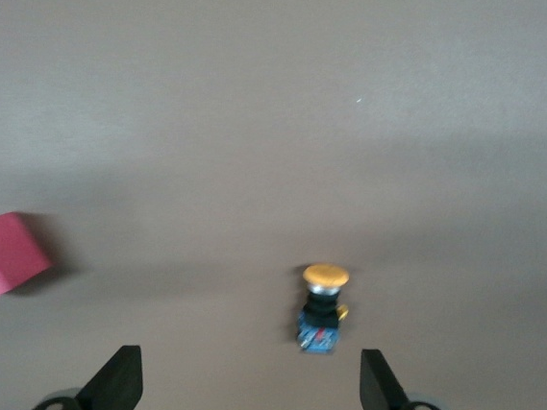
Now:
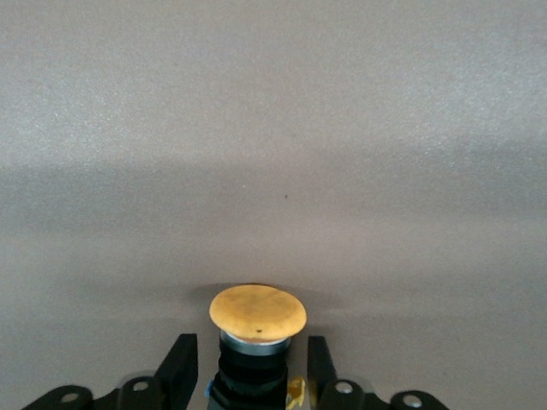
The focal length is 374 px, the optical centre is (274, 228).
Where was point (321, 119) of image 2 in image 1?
[348, 188]
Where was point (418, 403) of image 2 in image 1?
on the gripper
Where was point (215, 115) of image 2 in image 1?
[300, 187]
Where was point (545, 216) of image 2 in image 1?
[446, 227]
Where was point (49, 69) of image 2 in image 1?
[220, 167]
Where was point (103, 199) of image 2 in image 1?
[244, 227]
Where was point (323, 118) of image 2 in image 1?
[349, 188]
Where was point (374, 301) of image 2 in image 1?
[373, 269]
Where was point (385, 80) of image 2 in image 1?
[376, 171]
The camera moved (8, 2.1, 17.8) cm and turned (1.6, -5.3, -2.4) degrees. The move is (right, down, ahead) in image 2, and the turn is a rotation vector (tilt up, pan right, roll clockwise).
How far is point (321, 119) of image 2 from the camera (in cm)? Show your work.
Same point in image 1: (348, 188)
Lens distortion: small
Corrected for the turn = (348, 188) rotated by (-1.6, 5.3, 2.4) degrees = (386, 202)
Parallax in y = 202 - 119 = 83 px
Pixels from centre = 202 - 228 = -26 px
Depth = (focal length * move down - pixels from centre * move ahead) / parallax = (374 * 2.1 - (-26) * 17.8) / 83 = (785.4 - (-462.8)) / 83 = 1248.2 / 83 = 15.0 cm
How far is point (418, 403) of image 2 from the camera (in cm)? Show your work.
Same point in image 1: it moves with the camera, so can't triangulate
Depth ≈ 10.6 cm
